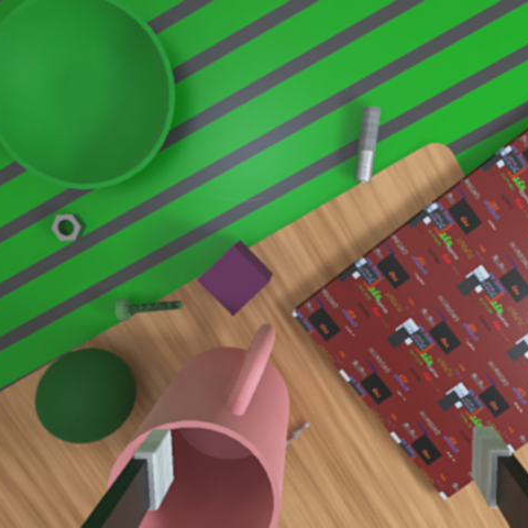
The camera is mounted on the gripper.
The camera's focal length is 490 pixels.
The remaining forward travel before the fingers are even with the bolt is 6.3 in.
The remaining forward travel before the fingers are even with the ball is 4.6 in.
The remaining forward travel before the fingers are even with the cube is 5.5 in.
